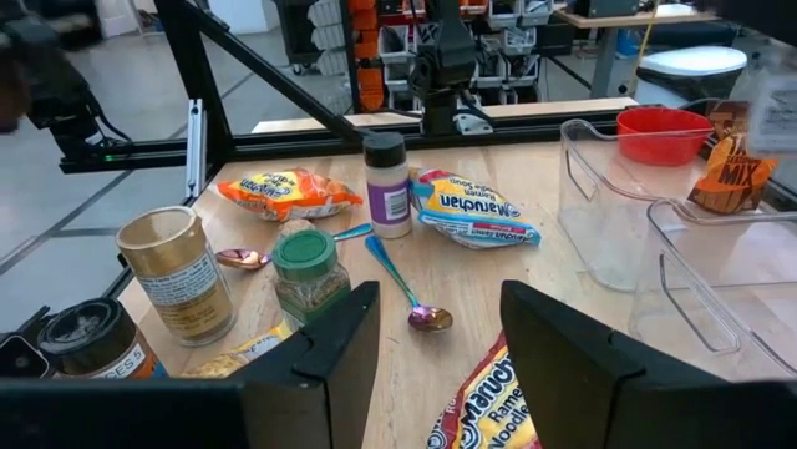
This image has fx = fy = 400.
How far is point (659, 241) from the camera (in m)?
0.269
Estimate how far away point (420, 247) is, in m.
0.442
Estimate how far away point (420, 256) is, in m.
0.430
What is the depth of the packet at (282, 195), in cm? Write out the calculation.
True span ≈ 15.1 cm
Edge pixels: (229, 199), (350, 190)
Span in pixels = √((350 − 229)² + (199 − 190)²) = 121 px
Depth = focal length × true span / span in pixels = 400 × 15.1 / 121 = 49.9 cm
